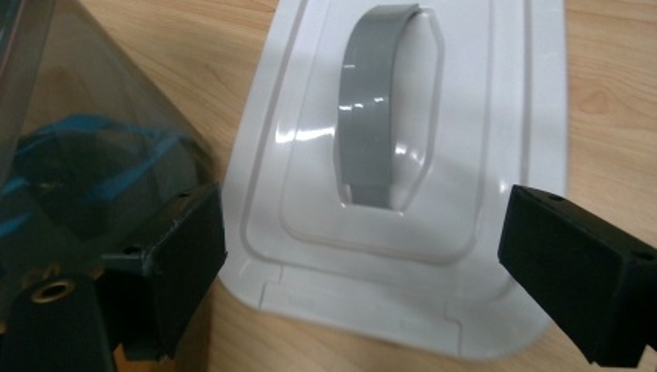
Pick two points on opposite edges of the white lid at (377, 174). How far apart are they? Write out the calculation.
Actual size ≈ 17.5 cm
Endpoints: (229, 169), (565, 181)
Apparent size = √((565 - 229)² + (181 - 169)²) = 336 px
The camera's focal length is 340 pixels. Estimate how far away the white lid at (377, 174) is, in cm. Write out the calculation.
Depth = focal length × actual size / apparent size = 340 × 17.5 / 336 = 17.7 cm
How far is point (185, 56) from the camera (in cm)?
24.0
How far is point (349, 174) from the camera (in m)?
0.160
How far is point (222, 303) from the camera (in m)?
0.179
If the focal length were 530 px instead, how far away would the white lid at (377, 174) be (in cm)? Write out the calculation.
Depth = focal length × actual size / apparent size = 530 × 17.5 / 336 = 27.6 cm
